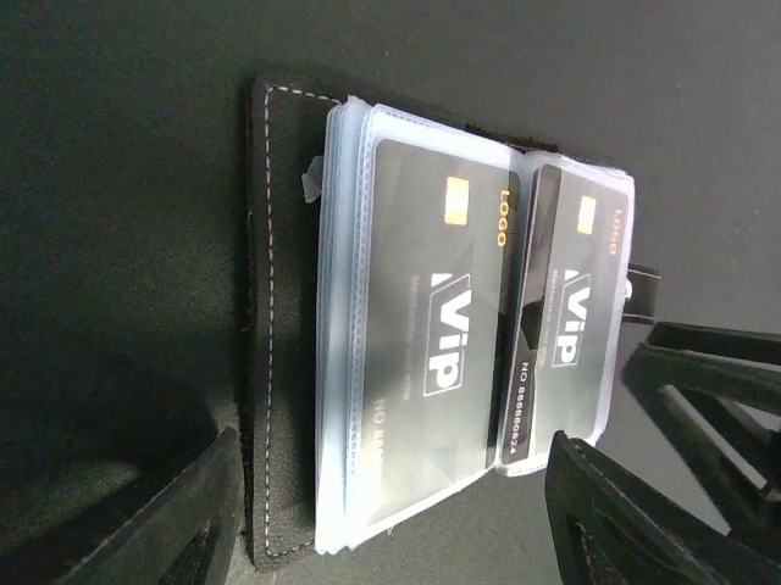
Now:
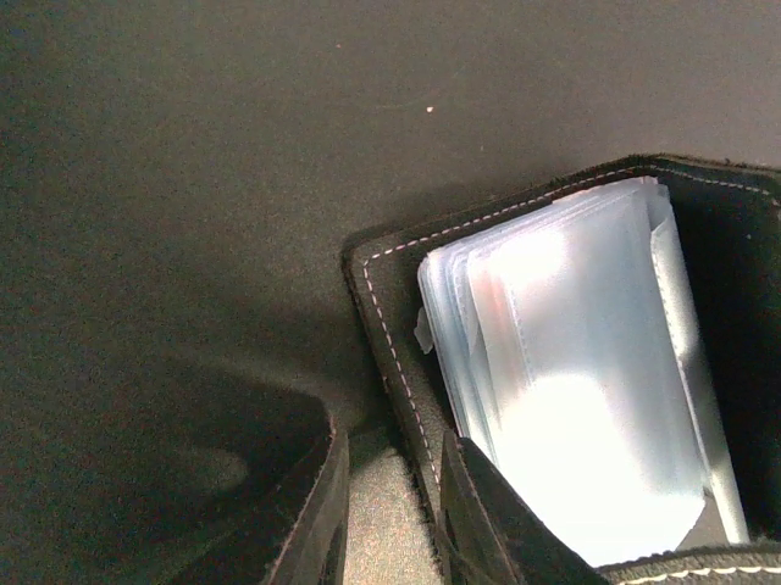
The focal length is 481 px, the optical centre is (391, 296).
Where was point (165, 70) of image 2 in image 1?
out of view
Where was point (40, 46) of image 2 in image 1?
out of view
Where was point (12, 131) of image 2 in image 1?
out of view
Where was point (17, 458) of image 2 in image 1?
out of view
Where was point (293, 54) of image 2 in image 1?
out of view
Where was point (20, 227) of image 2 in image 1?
out of view
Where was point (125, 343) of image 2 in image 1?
out of view
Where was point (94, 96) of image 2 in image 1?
out of view
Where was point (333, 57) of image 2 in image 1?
out of view
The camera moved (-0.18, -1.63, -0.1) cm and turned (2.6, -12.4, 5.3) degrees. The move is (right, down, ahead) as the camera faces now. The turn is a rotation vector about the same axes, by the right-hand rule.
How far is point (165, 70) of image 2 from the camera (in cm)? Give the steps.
In image 1: out of view, so can't triangulate
Depth: about 8.0 cm
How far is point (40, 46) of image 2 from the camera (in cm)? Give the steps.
In image 1: out of view, so can't triangulate
Depth: about 7.2 cm
